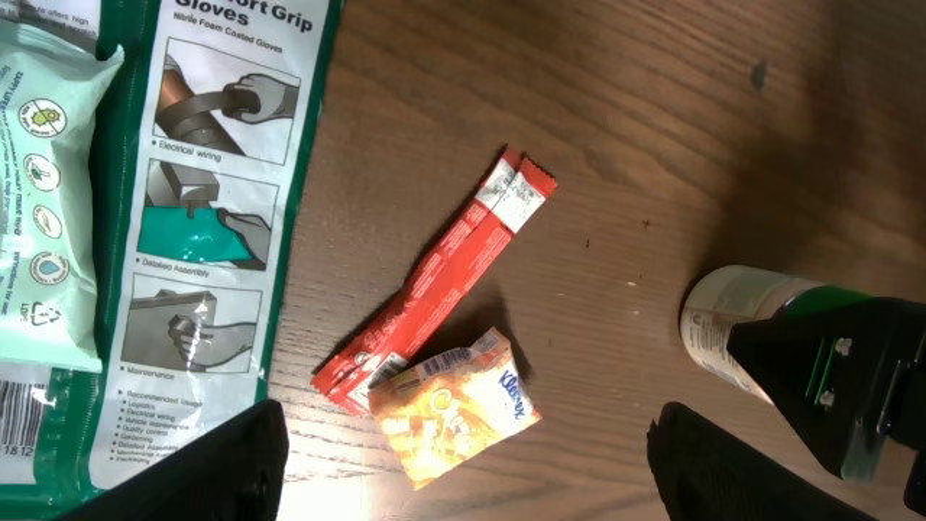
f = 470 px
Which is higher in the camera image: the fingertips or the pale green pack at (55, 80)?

the pale green pack at (55, 80)

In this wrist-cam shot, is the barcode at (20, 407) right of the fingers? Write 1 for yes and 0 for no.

0

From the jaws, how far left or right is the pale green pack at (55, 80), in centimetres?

left by 13.8 centimetres

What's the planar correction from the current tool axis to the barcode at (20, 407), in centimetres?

left by 18.2 centimetres, down by 6.5 centimetres

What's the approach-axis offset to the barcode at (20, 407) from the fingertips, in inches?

~2.9 inches

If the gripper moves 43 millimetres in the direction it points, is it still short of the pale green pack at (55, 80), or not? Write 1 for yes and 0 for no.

1

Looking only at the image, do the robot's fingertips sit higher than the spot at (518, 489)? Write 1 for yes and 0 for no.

1

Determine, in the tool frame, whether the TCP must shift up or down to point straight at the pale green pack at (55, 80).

up

